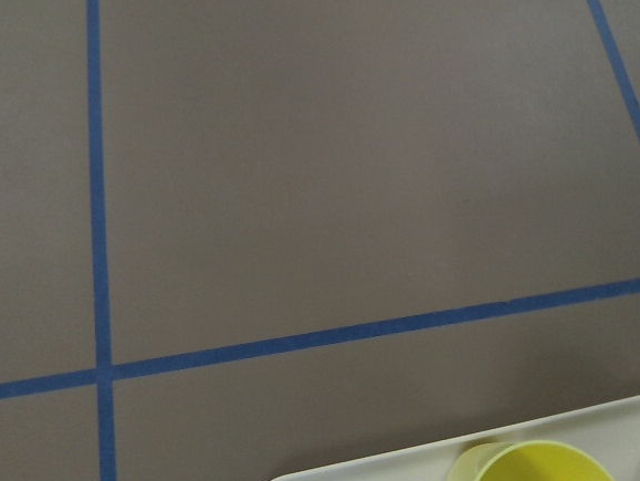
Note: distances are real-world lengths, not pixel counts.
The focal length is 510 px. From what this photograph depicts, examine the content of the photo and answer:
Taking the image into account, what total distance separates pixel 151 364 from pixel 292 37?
0.867 ft

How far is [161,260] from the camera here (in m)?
0.353

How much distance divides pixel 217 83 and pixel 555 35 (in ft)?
0.876

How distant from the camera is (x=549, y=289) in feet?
1.131

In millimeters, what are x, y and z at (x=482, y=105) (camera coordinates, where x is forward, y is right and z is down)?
(386, 122, -101)

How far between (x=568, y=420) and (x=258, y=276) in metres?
0.219

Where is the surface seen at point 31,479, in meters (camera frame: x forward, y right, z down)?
(0.313, -0.176, 0.146)

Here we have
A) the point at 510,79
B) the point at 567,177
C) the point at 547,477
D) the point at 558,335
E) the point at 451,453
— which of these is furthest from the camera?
the point at 510,79

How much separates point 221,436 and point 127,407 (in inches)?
2.47

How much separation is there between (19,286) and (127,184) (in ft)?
0.325

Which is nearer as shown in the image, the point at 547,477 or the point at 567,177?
the point at 547,477

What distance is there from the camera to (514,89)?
39.0 cm

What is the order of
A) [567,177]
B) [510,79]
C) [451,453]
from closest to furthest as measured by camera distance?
[451,453] → [567,177] → [510,79]

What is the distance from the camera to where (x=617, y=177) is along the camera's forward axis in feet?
1.207

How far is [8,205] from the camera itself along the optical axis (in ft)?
1.200

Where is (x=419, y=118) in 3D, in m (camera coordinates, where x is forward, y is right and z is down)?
(0.383, 0.074, -0.091)

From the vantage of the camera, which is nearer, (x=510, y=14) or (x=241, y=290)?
(x=241, y=290)

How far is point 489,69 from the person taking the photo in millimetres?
395

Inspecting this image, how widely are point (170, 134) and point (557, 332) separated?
0.304 m

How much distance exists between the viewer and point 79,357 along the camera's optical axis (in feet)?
1.098

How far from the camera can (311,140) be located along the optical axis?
0.378m

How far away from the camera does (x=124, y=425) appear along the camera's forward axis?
322 millimetres
